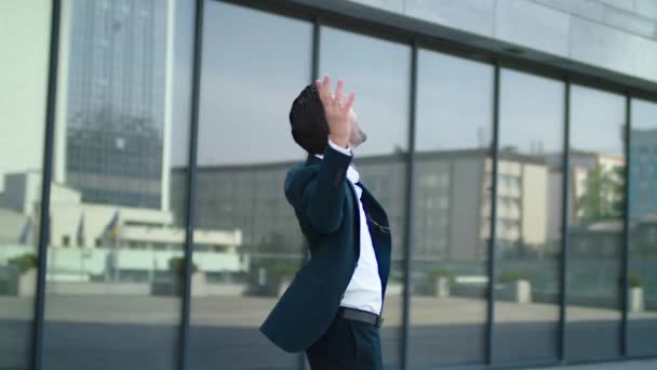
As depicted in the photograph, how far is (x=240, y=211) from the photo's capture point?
22.7ft

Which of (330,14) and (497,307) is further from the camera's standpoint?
(497,307)

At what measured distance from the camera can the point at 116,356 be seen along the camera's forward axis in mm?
6250

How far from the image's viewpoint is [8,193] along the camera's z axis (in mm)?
5770

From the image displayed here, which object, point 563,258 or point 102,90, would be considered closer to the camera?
point 102,90

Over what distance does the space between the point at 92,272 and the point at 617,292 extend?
6.55 metres

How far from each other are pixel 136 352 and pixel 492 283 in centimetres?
392

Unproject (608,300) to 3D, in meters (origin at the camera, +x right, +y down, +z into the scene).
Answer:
(3.30, 1.35, 9.99)

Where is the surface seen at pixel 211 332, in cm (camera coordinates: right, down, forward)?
(-93, 117, 675)

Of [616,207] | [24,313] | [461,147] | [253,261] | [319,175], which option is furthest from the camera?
[616,207]

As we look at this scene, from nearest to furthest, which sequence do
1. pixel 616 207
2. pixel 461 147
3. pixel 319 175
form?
pixel 319 175, pixel 461 147, pixel 616 207

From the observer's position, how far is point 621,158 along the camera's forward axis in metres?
10.2

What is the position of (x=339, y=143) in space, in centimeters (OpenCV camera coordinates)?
(3, -11, 229)

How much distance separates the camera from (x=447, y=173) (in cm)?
832

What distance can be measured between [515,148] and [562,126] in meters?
0.86

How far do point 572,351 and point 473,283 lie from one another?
1.75 m

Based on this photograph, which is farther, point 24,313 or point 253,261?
point 253,261

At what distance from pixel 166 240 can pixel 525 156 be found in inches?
169

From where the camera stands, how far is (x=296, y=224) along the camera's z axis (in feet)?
23.9

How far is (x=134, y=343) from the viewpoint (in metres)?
6.32

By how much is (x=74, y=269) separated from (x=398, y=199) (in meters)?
3.20

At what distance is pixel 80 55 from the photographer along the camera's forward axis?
240 inches

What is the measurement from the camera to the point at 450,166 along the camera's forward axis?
27.4 ft
